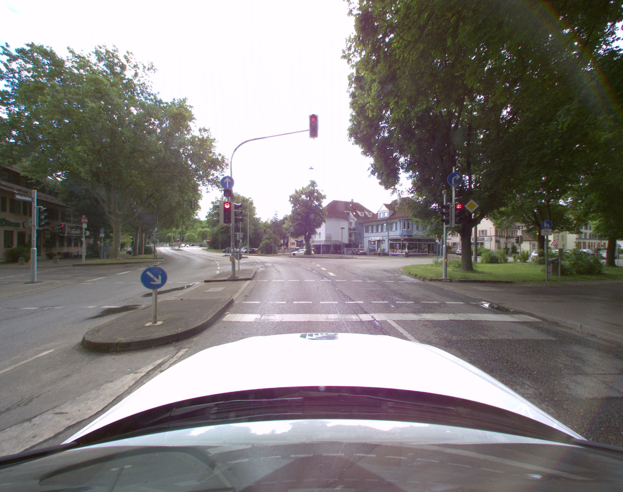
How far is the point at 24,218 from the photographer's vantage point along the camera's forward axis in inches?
906

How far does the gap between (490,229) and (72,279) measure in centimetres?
6355

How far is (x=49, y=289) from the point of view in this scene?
8.74 metres

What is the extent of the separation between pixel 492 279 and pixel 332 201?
181ft

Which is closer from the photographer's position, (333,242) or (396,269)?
(396,269)

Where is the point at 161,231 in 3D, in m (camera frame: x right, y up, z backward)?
(-37.91, 3.25, -57.42)

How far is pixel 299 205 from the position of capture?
3585cm

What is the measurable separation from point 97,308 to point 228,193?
18.6ft

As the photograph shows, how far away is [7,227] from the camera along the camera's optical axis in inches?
828

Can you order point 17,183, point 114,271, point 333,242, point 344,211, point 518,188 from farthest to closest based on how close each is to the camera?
point 344,211 > point 333,242 > point 17,183 > point 114,271 > point 518,188

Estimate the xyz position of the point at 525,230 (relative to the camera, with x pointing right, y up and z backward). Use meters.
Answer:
(21.48, 1.39, -23.89)

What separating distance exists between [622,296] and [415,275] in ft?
21.3

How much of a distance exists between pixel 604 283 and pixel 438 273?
6.93m

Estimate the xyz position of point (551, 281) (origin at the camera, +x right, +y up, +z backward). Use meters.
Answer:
(10.98, -1.71, -10.85)

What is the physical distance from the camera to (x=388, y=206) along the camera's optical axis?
4871 cm

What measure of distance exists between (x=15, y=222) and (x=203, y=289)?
1100 inches

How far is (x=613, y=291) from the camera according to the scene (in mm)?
8437

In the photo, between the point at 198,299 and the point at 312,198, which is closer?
the point at 198,299

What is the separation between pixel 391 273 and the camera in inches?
555

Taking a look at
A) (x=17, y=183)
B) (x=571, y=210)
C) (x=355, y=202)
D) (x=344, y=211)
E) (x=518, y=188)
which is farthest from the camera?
(x=355, y=202)

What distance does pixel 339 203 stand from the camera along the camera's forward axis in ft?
208

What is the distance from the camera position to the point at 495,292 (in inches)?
310

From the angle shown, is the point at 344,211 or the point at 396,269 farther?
the point at 344,211
